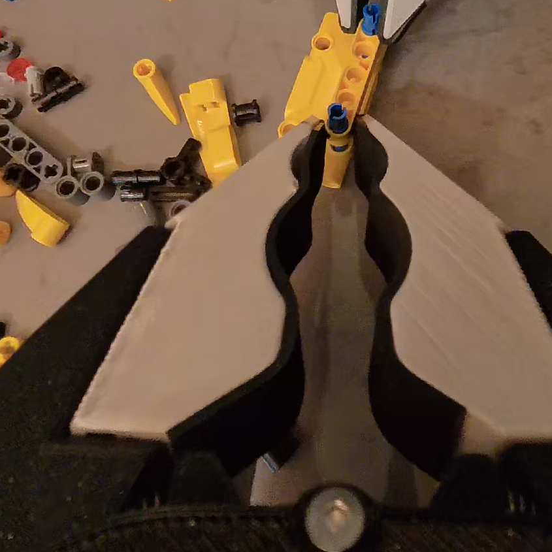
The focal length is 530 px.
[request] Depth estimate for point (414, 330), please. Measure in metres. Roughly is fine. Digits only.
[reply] 0.08
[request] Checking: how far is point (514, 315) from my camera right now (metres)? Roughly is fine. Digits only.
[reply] 0.08
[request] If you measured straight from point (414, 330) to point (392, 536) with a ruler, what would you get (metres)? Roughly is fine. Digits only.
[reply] 0.03
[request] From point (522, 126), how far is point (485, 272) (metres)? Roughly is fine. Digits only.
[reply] 0.09
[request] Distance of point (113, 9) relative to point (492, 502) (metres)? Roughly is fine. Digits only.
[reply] 0.19
